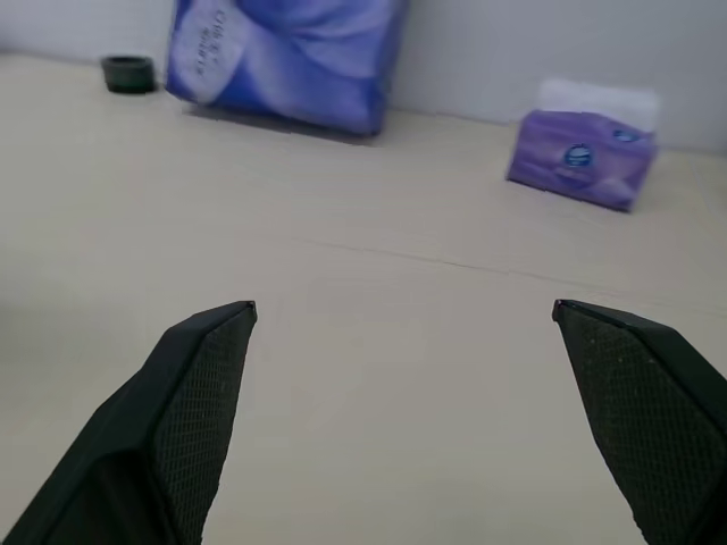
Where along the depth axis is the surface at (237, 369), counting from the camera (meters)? Estimated at 0.094 meters.
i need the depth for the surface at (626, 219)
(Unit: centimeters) It's 40.0 centimeters away.
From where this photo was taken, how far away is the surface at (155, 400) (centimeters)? About 6.3 centimeters.
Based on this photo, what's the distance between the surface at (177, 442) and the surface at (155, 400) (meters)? 0.007 meters or so.
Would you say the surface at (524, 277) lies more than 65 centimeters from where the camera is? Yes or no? no
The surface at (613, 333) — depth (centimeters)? Roughly 8.1 centimeters.
